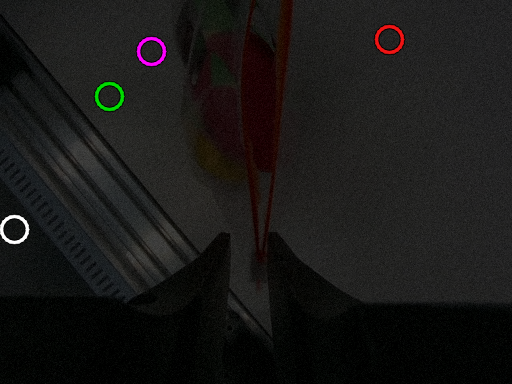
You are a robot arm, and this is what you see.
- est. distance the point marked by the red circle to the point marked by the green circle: 35.4 cm
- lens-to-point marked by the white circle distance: 39.2 cm
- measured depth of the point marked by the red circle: 38.1 cm
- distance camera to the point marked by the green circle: 39.0 cm
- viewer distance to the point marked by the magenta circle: 39.1 cm
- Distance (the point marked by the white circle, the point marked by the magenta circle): 28.3 cm
